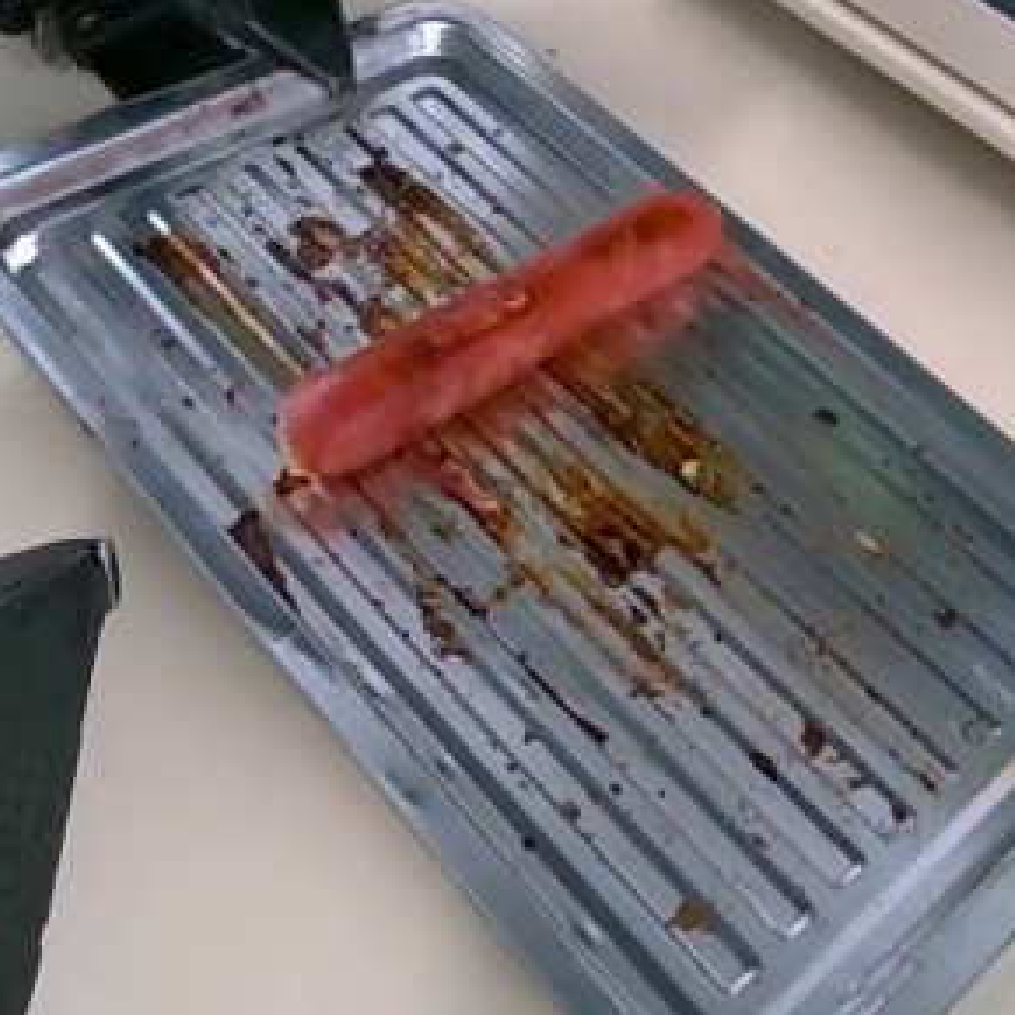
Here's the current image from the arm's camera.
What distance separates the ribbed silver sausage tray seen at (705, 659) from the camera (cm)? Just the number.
25.5
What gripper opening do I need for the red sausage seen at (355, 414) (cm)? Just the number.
2.0
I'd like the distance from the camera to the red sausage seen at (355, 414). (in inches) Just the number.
10.2
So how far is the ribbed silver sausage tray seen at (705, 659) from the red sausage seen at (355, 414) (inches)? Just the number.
3.1
